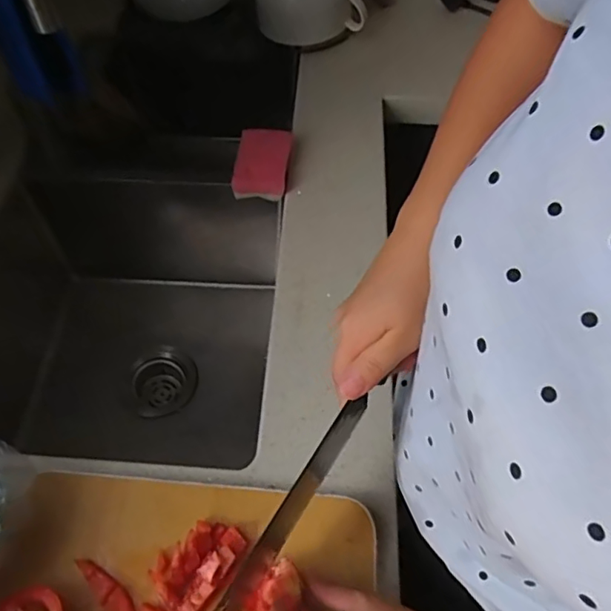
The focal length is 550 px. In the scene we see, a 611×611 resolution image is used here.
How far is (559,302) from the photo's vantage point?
0.192 metres

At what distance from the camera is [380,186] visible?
680 millimetres

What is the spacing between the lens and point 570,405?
181 mm

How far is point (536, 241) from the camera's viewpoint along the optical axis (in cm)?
20.2

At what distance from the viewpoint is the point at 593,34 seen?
199 millimetres

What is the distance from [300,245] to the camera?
0.617 m

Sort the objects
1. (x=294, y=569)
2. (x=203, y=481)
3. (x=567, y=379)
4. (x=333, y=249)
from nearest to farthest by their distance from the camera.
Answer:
1. (x=567, y=379)
2. (x=294, y=569)
3. (x=203, y=481)
4. (x=333, y=249)

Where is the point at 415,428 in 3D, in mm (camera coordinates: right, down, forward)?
(61, 68, 303)

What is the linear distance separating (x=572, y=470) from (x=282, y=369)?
371mm

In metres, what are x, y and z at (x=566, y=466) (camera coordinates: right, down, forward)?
(0.083, 0.052, 0.176)

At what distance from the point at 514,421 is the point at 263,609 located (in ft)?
0.900

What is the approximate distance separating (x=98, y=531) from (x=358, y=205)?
1.463ft

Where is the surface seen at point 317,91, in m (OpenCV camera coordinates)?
(0.016, -0.299, 0.784)

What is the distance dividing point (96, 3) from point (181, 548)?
0.933 m

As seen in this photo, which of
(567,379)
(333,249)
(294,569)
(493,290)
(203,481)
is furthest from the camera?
(333,249)

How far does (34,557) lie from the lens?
41.4 centimetres

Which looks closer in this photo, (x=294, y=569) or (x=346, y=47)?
(x=294, y=569)

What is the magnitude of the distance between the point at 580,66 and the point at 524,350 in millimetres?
102

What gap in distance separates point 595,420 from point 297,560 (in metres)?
0.298

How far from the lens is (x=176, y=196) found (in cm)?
87.4

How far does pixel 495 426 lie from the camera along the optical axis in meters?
0.198

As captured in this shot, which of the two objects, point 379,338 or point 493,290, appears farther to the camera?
point 379,338

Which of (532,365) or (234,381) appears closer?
(532,365)
